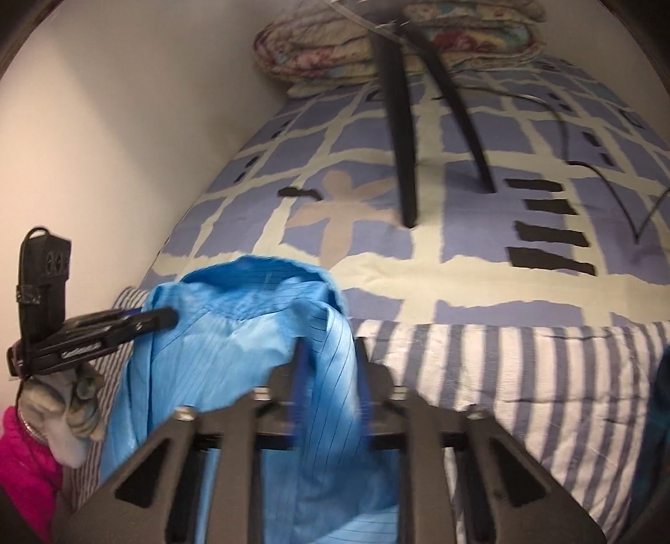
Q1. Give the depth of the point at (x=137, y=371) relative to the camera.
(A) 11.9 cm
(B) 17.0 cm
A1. (B)

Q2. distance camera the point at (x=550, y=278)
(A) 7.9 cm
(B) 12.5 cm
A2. (B)

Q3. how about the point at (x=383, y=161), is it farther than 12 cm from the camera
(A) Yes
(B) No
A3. (A)

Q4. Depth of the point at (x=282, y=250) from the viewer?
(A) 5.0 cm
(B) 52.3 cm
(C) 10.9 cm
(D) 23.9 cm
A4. (D)

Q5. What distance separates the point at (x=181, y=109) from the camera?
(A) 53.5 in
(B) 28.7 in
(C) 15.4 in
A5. (C)

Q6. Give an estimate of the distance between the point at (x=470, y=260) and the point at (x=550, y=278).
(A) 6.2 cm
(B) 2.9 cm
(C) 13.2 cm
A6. (A)

